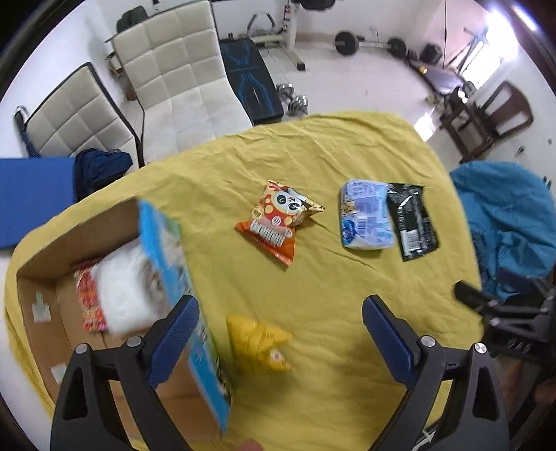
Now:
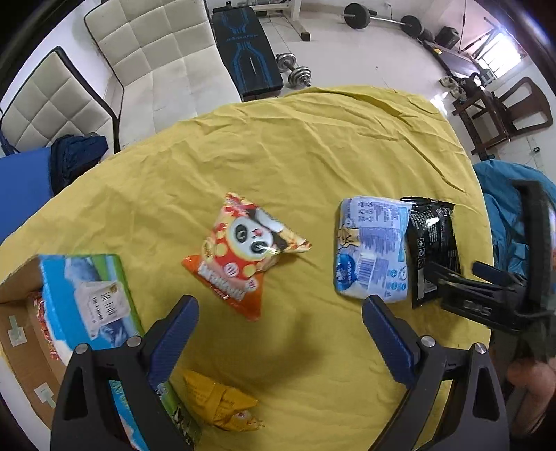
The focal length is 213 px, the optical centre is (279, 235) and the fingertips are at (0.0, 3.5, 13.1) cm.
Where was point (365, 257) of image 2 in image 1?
[361, 218]
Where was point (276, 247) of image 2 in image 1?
[304, 206]
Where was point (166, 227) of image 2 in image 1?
[222, 203]
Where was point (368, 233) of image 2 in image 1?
[360, 202]
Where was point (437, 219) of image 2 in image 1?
[410, 196]
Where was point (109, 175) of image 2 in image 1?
[171, 167]
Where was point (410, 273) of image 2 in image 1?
[396, 235]
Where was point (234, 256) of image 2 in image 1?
[278, 211]
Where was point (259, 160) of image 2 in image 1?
[286, 161]
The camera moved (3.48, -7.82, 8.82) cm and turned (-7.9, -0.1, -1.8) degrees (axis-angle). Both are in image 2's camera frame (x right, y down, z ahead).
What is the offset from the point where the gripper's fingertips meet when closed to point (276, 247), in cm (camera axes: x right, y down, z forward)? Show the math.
Same point in image 1: (304, 206)
Lens distortion: small
With the camera's turn undone = (304, 206) rotated by (7.9, 0.1, 1.8) degrees = (306, 176)
Parallax in y = 176 - 247 = -71 px
Pixels from centre = 176 - 235 = -59 px
Depth = (focal length · move down - pixels from centre · move ahead) / parallax = (213 · (-7.82) - (-59) · 8.82) / (-71) = (-1665.66 - (-520.38)) / (-71) = -1145.28 / (-71) = 16.1 cm
Right of the camera = (x - centre x) · depth / focal length = (276 - 279) · 16.1 / 213 = -0.2 cm
Down from the camera = (y - centre y) · depth / focal length = (247 - 235) · 16.1 / 213 = 0.9 cm
From the fingertips = (right, down, depth) - fingertips = (-0.2, 0.9, 16.1) - (0.0, 3.5, 13.1) = (-0.2, -2.6, 3.0) cm
Would closing now pinch that exact spot? no
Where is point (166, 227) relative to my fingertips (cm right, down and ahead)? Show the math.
Same point in image 1: (222, 203)
Lens distortion: large, but it has little effect on this depth
With the camera's turn undone = (222, 203) rotated by (7.9, 0.1, 1.8) degrees = (222, 170)
Parallax in y = 170 - 227 = -57 px
Pixels from centre = 170 - 235 = -65 px
Depth = (focal length · move down - pixels from centre · move ahead) / parallax = (213 · (-7.82) - (-65) · 8.82) / (-57) = (-1665.66 - (-573.3)) / (-57) = -1092.36 / (-57) = 19.2 cm
Right of the camera ≈ -11.3 cm
Down from the camera ≈ -0.8 cm
From the fingertips = (right, down, depth) - fingertips = (-11.3, -0.8, 19.2) - (0.0, 3.5, 13.1) = (-11.3, -4.3, 6.1) cm
Would closing now pinch that exact spot? no
